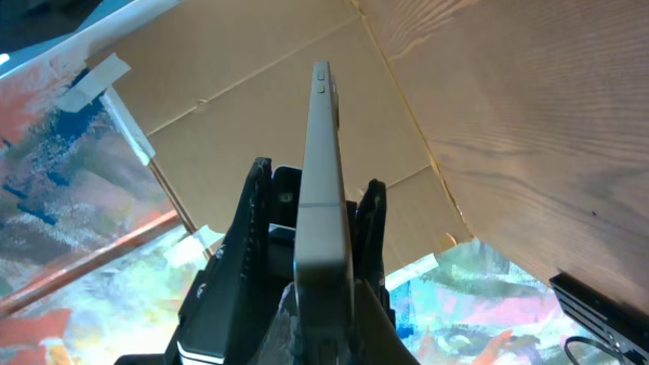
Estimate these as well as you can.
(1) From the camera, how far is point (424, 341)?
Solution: Roughly 95.0 centimetres
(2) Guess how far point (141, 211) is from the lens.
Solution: Roughly 81.1 centimetres
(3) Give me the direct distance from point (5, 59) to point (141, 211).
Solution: Roughly 43.1 centimetres
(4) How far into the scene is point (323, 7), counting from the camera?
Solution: Roughly 71.0 centimetres
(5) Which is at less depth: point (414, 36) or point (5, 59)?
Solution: Point (414, 36)
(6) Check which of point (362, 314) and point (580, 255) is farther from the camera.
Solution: Point (580, 255)
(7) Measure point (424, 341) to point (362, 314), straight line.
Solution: Roughly 99.8 centimetres
